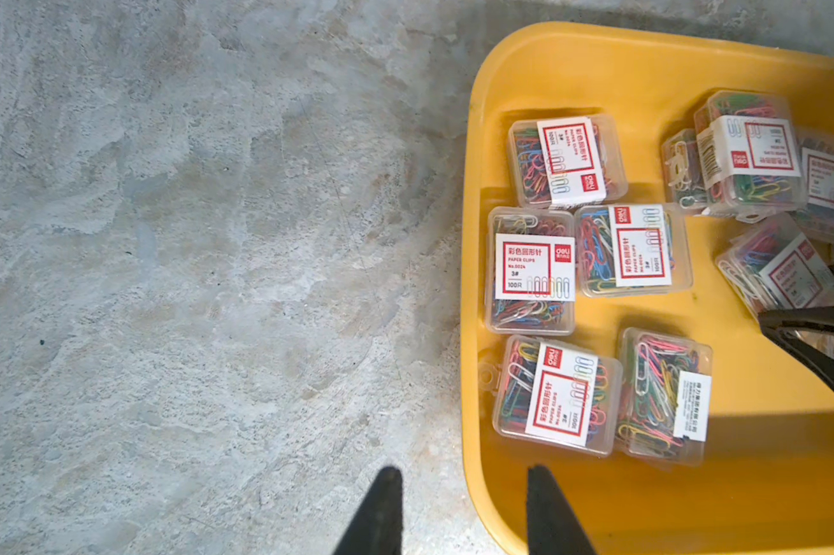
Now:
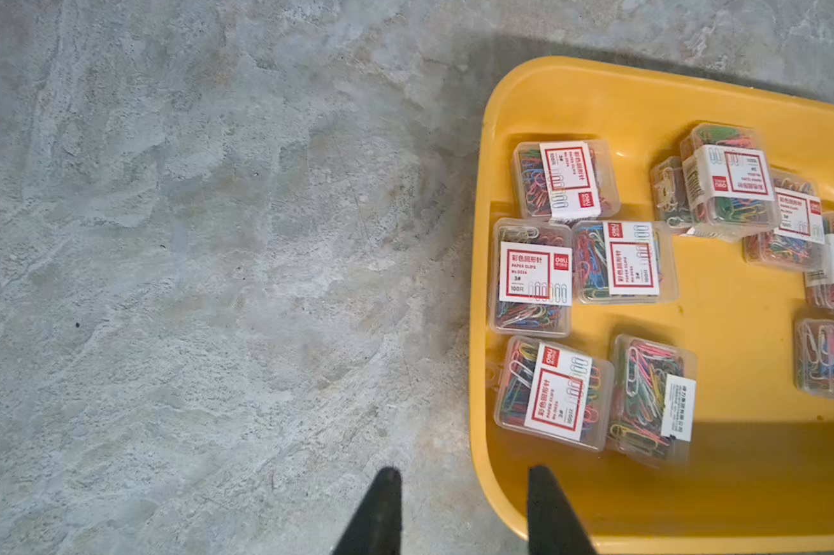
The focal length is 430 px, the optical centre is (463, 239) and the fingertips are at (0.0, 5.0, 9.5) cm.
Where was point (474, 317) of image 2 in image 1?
[466, 317]
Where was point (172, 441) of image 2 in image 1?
[152, 460]
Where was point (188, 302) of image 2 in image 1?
[160, 311]
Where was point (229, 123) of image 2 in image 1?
[194, 113]
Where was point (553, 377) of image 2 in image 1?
[556, 379]
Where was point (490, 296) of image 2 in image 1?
[485, 293]
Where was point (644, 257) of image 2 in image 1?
[654, 244]
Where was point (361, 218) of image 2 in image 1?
[343, 212]
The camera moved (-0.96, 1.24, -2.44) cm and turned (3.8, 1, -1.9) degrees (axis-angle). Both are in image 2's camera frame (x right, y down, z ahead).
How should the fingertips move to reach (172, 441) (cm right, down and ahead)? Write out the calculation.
In image 1: (152, 460)
Lens distortion: small
Corrected for the turn = (152, 460) rotated by (-3.8, -1, 1.9) degrees = (120, 489)
Parallax in x = 120 - 172 = -52 px
Pixels from centre = 120 - 463 = -343 px
Depth = (focal length * move right - pixels from centre * move ahead) / parallax = (430 * (-0.96) - (-343) * (-2.44)) / (-52) = (-412.8 - 836.92) / (-52) = -1249.72 / (-52) = 24.0 cm
Right of the camera ≈ -16.3 cm
Down from the camera ≈ 10.6 cm
From the fingertips = (right, down, depth) - fingertips = (-16.3, 10.6, 24.0) - (0.0, 5.0, 9.5) = (-16.3, 5.6, 14.5) cm
If I closed now, would that point be between the fingertips? no
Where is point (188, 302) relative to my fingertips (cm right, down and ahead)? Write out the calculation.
In image 1: (160, 311)
Lens distortion: small
Corrected for the turn = (160, 311) rotated by (-3.8, -1, 1.9) degrees = (142, 331)
Parallax in x = 142 - 188 = -46 px
Pixels from centre = 142 - 463 = -321 px
Depth = (focal length * move right - pixels from centre * move ahead) / parallax = (430 * (-0.96) - (-321) * (-2.44)) / (-46) = (-412.8 - 783.24) / (-46) = -1196.04 / (-46) = 26.0 cm
Right of the camera ≈ -16.6 cm
Down from the camera ≈ 3.5 cm
From the fingertips = (right, down, depth) - fingertips = (-16.6, 3.5, 26.0) - (0.0, 5.0, 9.5) = (-16.6, -1.5, 16.5) cm
If I closed now, would that point be between the fingertips? no
